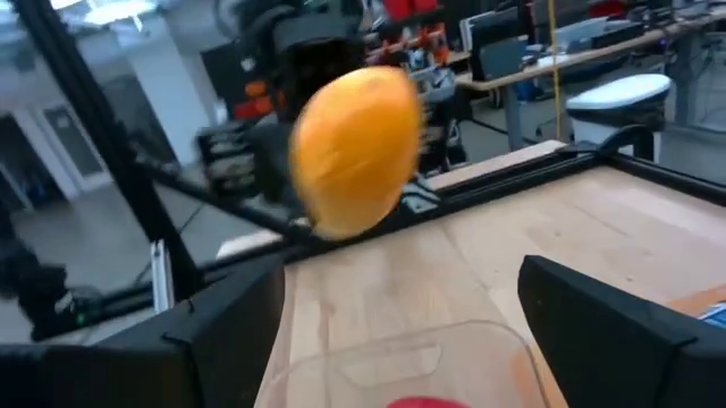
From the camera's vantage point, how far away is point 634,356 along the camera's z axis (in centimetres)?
6.5

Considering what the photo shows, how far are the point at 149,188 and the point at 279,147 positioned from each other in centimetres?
39.5

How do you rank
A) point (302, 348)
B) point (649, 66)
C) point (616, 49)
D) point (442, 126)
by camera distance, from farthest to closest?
point (649, 66) → point (616, 49) → point (302, 348) → point (442, 126)

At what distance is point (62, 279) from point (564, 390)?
76.3 centimetres

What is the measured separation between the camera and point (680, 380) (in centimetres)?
5.7

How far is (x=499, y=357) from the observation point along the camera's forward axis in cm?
32.9

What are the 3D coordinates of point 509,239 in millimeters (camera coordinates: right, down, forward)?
(193, 46, 490)

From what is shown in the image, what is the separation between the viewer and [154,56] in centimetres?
421.6

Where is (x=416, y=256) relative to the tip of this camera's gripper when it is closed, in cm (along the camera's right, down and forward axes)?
(6.1, 5.4, 40.7)

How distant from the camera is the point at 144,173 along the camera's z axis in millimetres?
523

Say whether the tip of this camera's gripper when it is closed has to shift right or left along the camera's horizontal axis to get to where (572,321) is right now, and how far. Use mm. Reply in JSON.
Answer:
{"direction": "right", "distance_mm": 35}

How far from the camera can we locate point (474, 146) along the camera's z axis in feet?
10.156

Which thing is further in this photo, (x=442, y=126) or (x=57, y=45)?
(x=57, y=45)

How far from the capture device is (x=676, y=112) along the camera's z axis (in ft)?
8.254

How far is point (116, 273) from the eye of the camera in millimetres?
2762

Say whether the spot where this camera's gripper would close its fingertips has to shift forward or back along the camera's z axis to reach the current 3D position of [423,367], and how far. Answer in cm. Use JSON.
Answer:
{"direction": "forward", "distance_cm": 23.4}

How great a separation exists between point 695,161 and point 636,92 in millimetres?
844

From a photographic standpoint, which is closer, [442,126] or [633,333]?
[633,333]

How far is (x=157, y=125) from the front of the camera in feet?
14.488

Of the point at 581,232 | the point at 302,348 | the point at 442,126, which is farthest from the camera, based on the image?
the point at 581,232

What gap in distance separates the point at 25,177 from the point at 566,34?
5467 mm

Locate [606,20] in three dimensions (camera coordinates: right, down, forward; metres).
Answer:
(1.381, -1.060, 2.087)

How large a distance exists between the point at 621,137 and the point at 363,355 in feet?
1.780

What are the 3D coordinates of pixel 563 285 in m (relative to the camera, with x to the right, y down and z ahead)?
(0.045, 0.018, 0.084)

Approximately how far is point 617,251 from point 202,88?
15.796 ft

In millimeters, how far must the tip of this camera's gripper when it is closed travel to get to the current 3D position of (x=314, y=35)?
191

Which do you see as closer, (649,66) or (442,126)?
(442,126)
